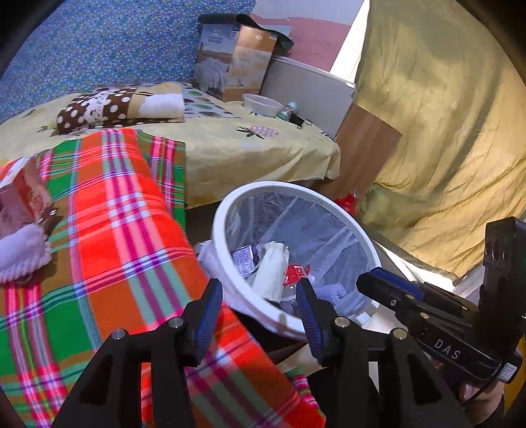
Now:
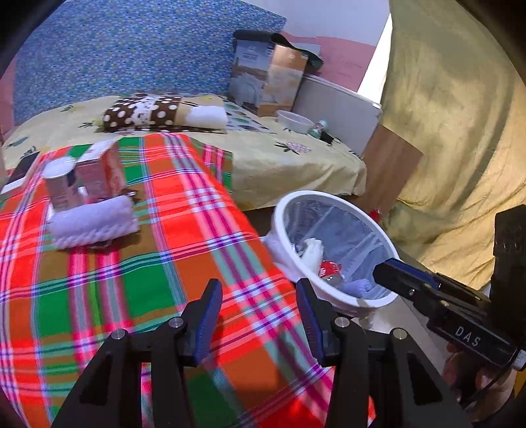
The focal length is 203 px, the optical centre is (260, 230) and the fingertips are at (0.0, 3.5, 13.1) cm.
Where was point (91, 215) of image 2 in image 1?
[6, 250]
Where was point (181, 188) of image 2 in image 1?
[103, 198]
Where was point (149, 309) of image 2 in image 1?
[69, 353]
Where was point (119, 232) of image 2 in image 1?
[32, 266]
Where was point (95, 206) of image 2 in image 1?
[8, 240]
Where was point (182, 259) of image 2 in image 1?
[96, 291]
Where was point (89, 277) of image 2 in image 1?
[20, 316]
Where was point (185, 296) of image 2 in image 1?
[99, 338]
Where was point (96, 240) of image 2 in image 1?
[18, 276]
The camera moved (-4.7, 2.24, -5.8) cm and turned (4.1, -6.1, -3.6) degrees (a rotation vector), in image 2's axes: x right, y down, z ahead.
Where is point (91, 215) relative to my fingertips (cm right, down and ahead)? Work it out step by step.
Match in image 1: (6, 250)
Lens distortion: too large to triangulate
Estimated depth ≈ 14.0 cm
Right of the camera ≈ -15.8 cm
Down from the camera ≈ -1.4 cm
From the fingertips = (right, down, depth) - fingertips = (-15.8, -1.4, 14.0) - (0.0, 3.5, 13.1) = (-15.8, -4.9, 0.9) cm
Would closing now pinch that exact spot? no
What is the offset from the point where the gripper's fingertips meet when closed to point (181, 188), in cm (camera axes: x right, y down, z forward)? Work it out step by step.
Match in image 1: (103, 198)
Lens distortion: too large to triangulate
Estimated depth ≈ 25.2 cm
Right of the camera ≈ -10.6 cm
Down from the camera ≈ -5.6 cm
From the fingertips = (right, down, depth) - fingertips = (-10.6, -5.6, 25.2) - (0.0, 3.5, 13.1) = (-10.6, -9.1, 12.1) cm
Would closing now pinch that exact spot? no
